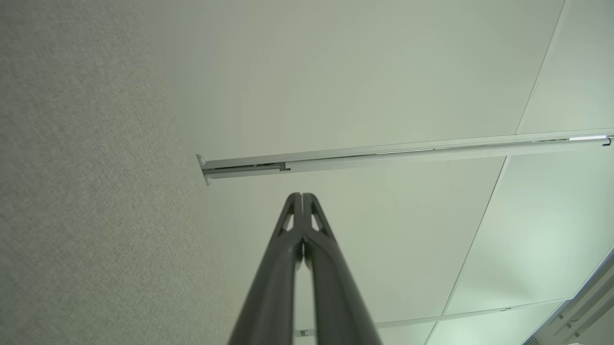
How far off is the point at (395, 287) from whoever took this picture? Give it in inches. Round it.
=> 44 inches from the camera.
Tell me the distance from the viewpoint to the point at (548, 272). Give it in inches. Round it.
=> It's roughly 44 inches from the lens.
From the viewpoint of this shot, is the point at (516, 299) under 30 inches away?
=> no
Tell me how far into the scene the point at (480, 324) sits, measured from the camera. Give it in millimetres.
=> Roughly 1307 millimetres.
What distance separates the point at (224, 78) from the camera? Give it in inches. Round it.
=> The point at (224, 78) sits about 24 inches away.
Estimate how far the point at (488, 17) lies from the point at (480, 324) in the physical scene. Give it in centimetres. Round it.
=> Roughly 153 centimetres in a straight line.
